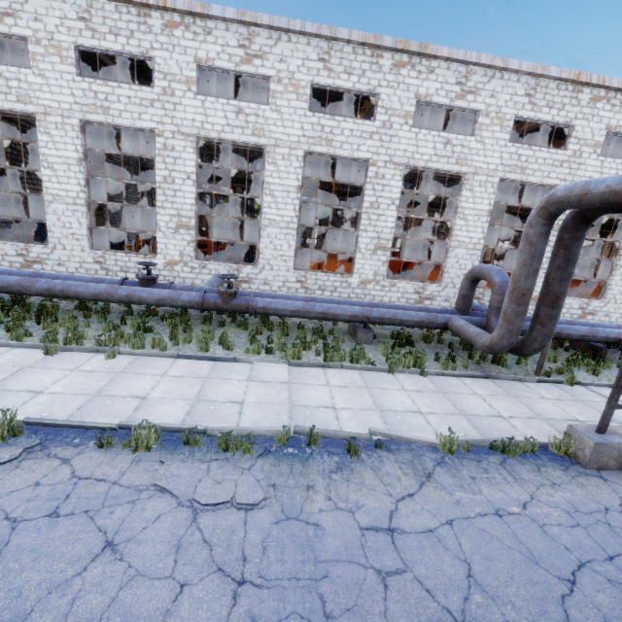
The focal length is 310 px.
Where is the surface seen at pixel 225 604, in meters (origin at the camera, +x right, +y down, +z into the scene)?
(-0.86, 2.97, 3.15)

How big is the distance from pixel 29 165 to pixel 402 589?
23.4 meters

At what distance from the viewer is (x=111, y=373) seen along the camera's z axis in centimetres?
724

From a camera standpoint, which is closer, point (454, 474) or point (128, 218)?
point (454, 474)

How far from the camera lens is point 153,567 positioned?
340 cm

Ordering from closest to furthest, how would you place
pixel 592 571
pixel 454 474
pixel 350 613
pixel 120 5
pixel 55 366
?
1. pixel 350 613
2. pixel 592 571
3. pixel 454 474
4. pixel 55 366
5. pixel 120 5

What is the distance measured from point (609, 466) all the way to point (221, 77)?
74.4 ft

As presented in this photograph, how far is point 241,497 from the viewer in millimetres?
4332

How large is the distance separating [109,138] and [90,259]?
15616mm

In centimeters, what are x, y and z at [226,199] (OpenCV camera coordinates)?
(-2139, -2831, 7912)

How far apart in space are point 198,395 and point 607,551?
709cm

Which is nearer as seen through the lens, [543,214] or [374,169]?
[543,214]

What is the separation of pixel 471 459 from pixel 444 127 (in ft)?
72.3

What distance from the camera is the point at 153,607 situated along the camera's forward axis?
3.05m

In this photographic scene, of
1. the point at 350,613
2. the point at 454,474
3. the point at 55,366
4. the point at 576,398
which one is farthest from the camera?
the point at 576,398

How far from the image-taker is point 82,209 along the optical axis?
43.4 feet

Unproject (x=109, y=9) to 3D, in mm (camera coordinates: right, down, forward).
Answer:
(-7477, -11189, 11531)

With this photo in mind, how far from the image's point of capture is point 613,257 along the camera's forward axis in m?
16.0

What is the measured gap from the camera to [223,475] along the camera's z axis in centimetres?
471

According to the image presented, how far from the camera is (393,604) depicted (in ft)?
10.8

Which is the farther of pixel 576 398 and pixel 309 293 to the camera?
pixel 309 293

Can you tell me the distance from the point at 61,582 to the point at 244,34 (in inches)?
636

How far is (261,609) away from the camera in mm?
3135
